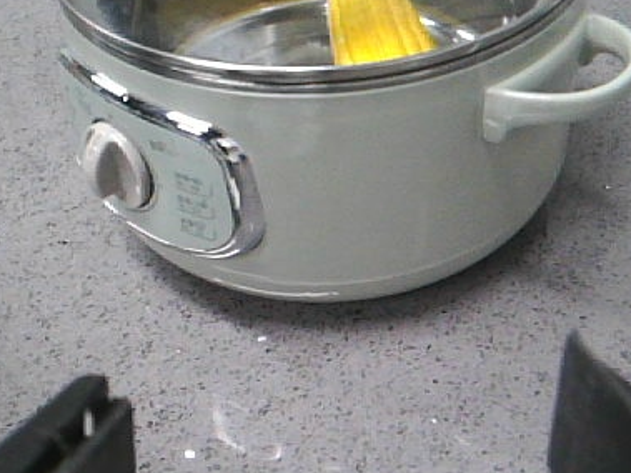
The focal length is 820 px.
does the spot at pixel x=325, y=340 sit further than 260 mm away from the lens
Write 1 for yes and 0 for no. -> 1
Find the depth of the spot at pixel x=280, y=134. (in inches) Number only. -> 11.8
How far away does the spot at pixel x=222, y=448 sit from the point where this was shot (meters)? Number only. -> 0.343
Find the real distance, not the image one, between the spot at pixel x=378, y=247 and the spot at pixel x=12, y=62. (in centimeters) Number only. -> 34.2
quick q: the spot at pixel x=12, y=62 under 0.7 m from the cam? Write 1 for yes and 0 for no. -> 1
